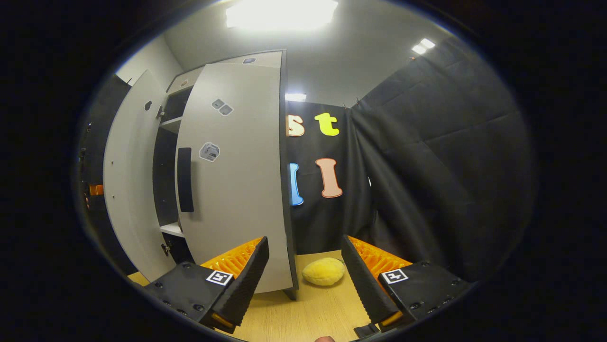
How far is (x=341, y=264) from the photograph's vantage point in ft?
1.80

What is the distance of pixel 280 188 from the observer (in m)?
0.36

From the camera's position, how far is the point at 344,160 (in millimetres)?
1133

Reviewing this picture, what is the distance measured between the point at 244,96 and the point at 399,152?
89.3 centimetres

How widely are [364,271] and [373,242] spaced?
3.545 feet

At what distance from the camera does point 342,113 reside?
129.1 cm

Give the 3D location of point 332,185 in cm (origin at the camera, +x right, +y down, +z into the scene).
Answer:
(20.1, 8.4, 105.6)

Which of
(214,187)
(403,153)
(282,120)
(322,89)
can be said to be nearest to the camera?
(214,187)

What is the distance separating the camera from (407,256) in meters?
0.63

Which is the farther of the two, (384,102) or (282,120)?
(384,102)

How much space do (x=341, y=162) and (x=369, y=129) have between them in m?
0.38

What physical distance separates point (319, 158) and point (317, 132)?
9.67 inches

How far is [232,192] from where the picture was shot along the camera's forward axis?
1.056 ft

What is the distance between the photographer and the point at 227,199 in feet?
1.04

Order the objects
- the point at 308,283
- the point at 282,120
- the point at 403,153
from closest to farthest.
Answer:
the point at 282,120 < the point at 308,283 < the point at 403,153

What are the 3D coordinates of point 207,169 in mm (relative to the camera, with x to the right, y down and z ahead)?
(-224, -12, 302)

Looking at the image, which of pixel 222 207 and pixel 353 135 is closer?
pixel 222 207

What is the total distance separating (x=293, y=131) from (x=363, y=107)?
2.252 ft

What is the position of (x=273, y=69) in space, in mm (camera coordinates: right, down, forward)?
(-102, -393, 384)

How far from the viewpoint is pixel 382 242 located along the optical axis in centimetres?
85.0

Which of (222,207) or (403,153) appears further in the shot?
(403,153)

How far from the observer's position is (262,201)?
345 mm

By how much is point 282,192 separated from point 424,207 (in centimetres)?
76.1
